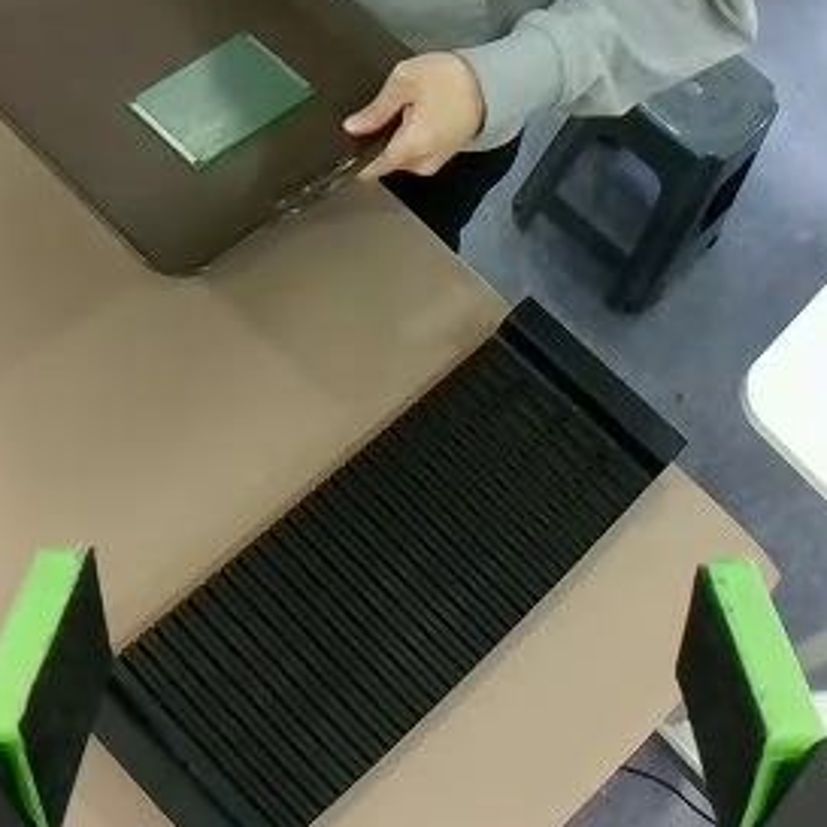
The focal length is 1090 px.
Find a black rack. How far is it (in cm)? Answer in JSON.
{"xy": [395, 583], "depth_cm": 77.7}
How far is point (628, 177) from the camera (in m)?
1.92
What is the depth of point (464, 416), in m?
0.85
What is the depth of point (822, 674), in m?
1.69
